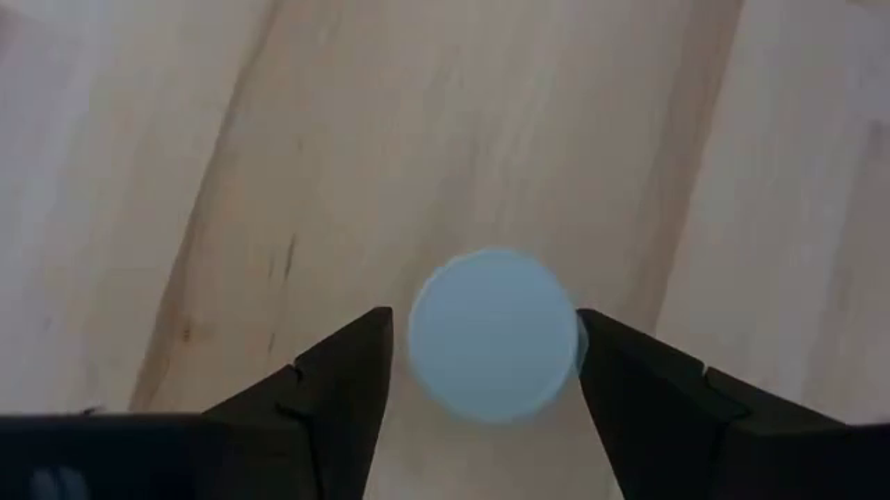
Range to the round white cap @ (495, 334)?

Close to 0.074 meters.

